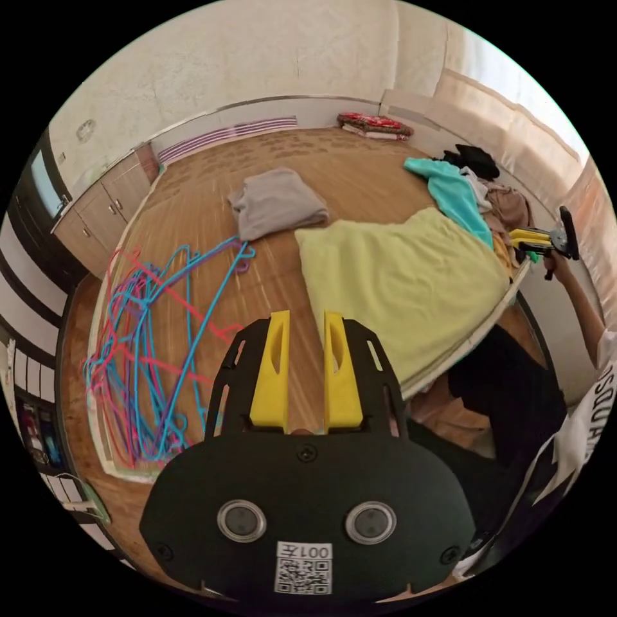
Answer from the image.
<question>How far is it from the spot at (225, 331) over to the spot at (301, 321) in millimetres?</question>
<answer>137 mm.</answer>
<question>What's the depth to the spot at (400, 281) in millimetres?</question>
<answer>305 mm.</answer>
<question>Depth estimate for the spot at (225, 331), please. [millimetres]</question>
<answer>297 mm.</answer>
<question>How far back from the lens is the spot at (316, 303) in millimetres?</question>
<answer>300 mm.</answer>
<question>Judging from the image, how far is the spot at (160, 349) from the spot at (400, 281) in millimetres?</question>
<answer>479 mm.</answer>
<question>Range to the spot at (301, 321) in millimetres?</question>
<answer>307 mm.</answer>
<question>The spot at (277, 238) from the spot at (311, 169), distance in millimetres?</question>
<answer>480 mm.</answer>
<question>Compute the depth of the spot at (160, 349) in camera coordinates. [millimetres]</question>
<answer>278 mm.</answer>
